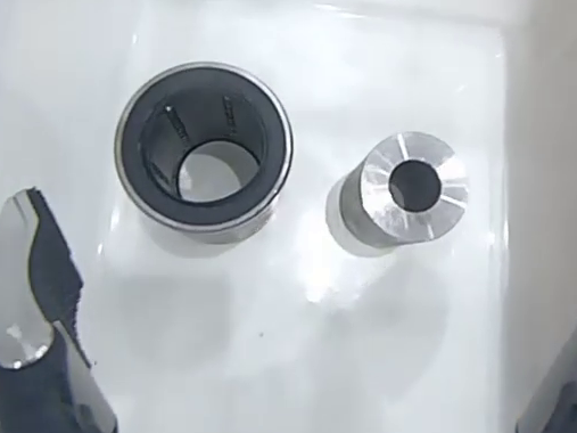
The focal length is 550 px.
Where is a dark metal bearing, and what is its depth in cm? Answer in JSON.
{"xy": [192, 107], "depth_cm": 17.8}
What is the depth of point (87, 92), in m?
0.218
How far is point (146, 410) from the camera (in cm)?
20.3
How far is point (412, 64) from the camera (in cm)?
24.7
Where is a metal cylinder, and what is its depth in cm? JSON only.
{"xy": [405, 190], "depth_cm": 18.6}
